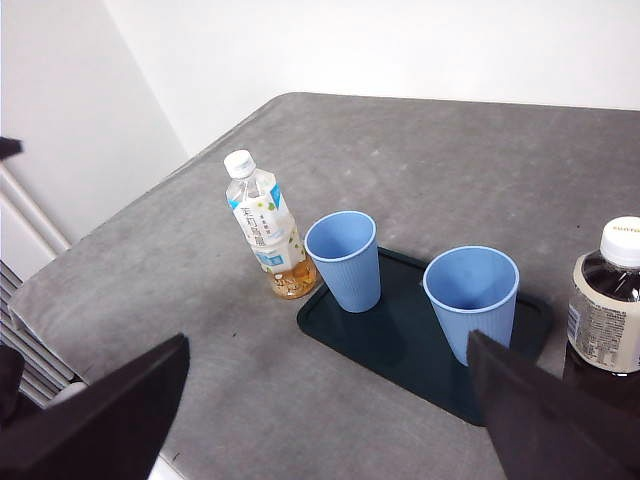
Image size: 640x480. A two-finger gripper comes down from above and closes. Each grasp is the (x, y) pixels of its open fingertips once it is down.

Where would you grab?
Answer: [[308, 264], [382, 239]]

